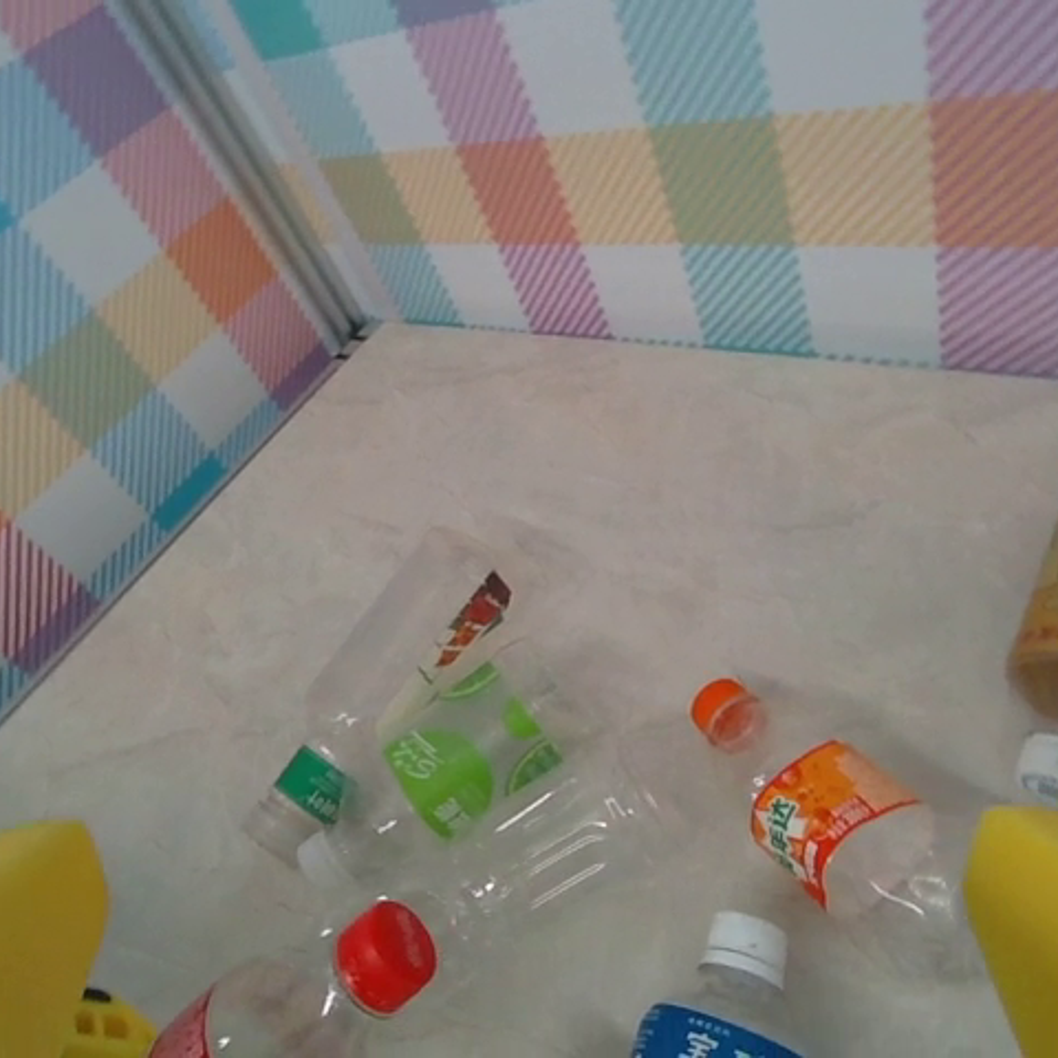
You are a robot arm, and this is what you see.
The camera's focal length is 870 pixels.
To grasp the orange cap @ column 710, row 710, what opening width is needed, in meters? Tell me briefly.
For the orange cap @ column 710, row 710, the width is 0.029 m.

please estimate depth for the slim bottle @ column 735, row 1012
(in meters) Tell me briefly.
The range from the camera to the slim bottle @ column 735, row 1012 is 0.304 m.

